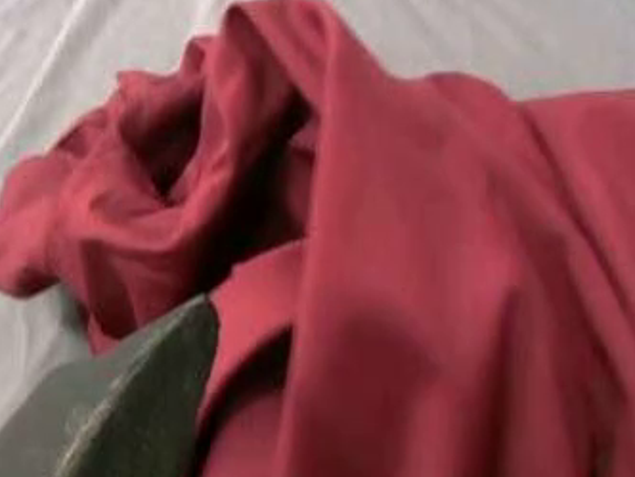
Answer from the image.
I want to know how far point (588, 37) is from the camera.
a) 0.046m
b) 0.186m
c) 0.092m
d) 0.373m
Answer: d
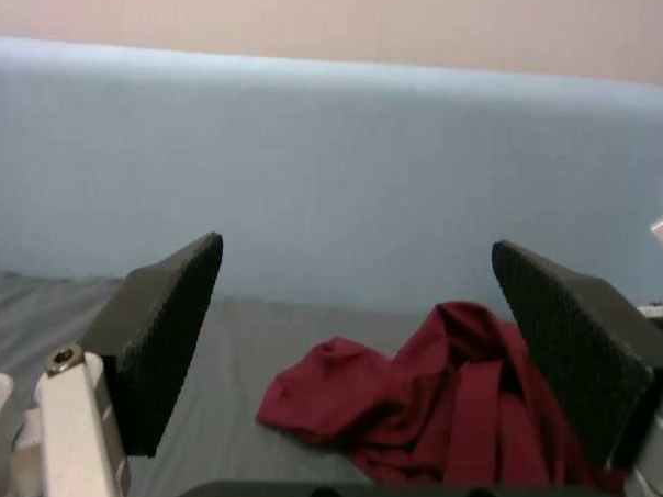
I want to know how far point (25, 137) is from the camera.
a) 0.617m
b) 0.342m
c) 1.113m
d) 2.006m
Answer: a
